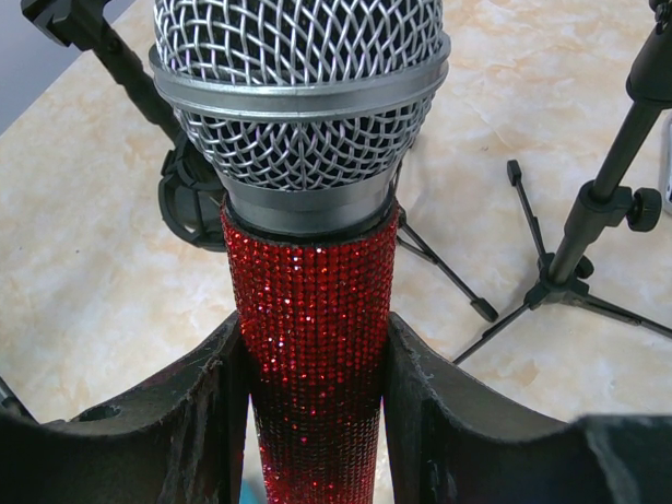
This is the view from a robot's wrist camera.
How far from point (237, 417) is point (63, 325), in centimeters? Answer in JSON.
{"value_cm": 43.5}
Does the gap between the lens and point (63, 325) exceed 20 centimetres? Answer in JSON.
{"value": true}
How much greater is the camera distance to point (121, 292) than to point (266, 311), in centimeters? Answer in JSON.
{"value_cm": 36.0}
